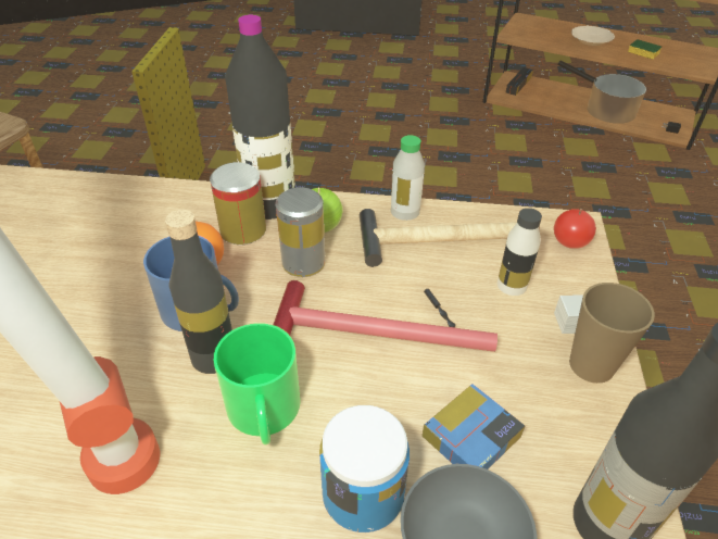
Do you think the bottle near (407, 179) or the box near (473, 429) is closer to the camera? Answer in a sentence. Between the bottle near (407, 179) and the box near (473, 429), the one more in the foreground is the box.
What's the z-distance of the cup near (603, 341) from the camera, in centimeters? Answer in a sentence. The z-distance from the camera to the cup near (603, 341) is 71 centimeters.
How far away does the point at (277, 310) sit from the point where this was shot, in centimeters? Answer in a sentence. In this image, the depth of the point at (277, 310) is roughly 86 centimeters.
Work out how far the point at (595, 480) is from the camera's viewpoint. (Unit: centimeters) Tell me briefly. The scene depth at the point at (595, 480) is 59 centimeters.
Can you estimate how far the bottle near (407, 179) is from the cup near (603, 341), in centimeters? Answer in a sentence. The Euclidean distance from the cup near (603, 341) to the bottle near (407, 179) measures 39 centimeters.
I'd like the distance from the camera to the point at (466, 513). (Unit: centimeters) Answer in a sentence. From where the picture was taken, the point at (466, 513) is about 65 centimeters away.
